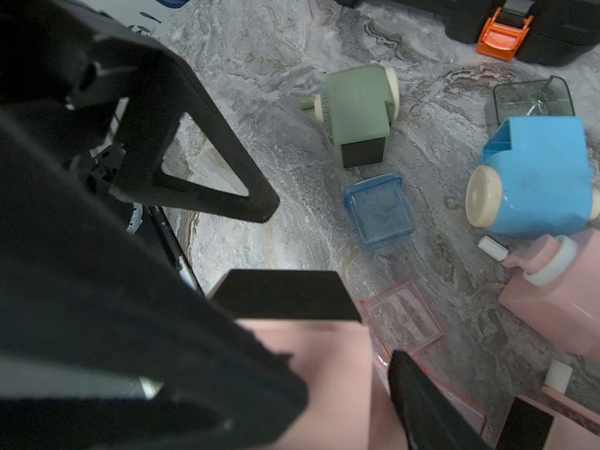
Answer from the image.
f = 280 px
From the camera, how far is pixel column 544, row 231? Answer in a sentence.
Pixel column 544, row 231 sits about 208 mm away.

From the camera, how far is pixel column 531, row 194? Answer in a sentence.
The camera is 202 mm from pixel column 531, row 194.

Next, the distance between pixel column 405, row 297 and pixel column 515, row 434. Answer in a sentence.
It's about 106 mm.

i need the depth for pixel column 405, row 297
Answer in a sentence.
It's roughly 252 mm from the lens.

